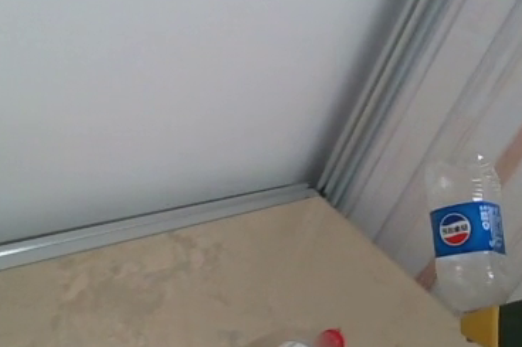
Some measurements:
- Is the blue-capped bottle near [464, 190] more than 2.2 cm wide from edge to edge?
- Yes.
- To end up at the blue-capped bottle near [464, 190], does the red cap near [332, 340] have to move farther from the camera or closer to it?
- Closer.
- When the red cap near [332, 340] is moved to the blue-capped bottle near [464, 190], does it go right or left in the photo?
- Right.
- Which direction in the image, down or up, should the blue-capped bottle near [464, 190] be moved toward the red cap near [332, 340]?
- Down.
